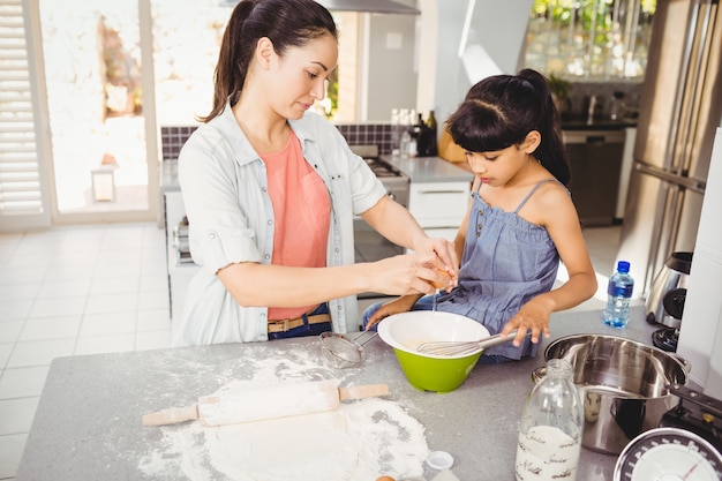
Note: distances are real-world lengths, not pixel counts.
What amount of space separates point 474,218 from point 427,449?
696 mm

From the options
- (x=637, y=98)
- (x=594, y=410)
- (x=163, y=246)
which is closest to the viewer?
(x=594, y=410)

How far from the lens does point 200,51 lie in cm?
514

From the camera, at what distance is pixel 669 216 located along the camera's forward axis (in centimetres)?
393

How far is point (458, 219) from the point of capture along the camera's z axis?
3688mm

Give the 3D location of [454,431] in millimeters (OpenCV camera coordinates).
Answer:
(170, 346, 1204)

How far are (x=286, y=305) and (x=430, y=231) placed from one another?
7.71 feet

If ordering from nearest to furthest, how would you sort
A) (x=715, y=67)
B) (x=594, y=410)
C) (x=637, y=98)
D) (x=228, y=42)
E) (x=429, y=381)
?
(x=594, y=410) < (x=429, y=381) < (x=228, y=42) < (x=715, y=67) < (x=637, y=98)

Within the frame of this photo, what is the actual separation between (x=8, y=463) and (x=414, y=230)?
5.86 feet

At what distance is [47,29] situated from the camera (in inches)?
200

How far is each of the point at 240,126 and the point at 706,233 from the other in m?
1.05

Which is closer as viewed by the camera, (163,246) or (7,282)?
(7,282)

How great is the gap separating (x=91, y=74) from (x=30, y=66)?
0.44 meters

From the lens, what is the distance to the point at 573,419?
1021mm

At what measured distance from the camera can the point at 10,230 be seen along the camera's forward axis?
17.2ft

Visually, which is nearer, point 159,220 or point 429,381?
point 429,381

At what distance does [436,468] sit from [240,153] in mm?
820

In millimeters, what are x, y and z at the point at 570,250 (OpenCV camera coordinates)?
(472, 23, 1502)

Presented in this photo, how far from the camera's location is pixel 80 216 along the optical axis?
546cm

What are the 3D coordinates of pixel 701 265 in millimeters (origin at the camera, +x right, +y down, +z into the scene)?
(715, 53, 1399)

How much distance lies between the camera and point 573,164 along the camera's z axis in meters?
5.38

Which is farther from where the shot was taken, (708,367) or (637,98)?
(637,98)

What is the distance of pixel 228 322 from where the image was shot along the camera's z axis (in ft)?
5.15
